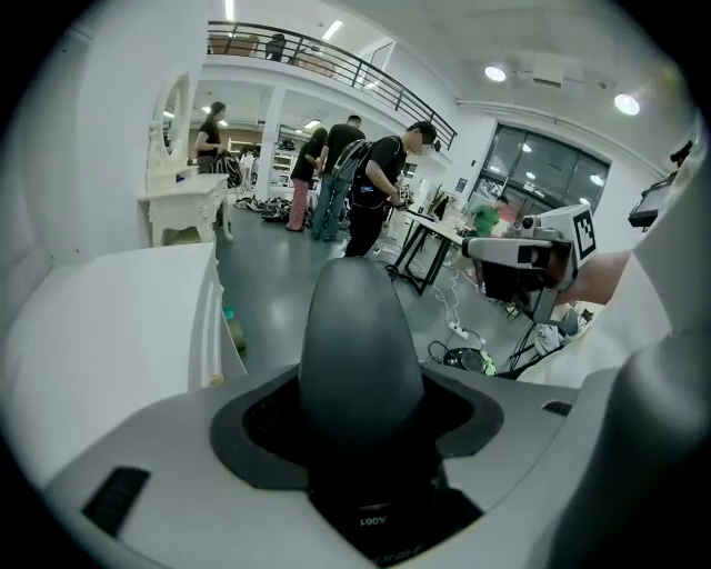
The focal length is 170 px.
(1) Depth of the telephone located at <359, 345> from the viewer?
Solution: around 0.08 m
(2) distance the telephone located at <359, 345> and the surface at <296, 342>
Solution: around 1.03 m
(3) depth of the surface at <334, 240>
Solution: around 2.41 m
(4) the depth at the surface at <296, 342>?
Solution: around 0.98 m
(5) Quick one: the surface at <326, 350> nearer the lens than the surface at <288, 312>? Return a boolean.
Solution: true
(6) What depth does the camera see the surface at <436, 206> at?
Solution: around 4.88 m
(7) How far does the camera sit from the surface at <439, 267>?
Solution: around 1.96 m
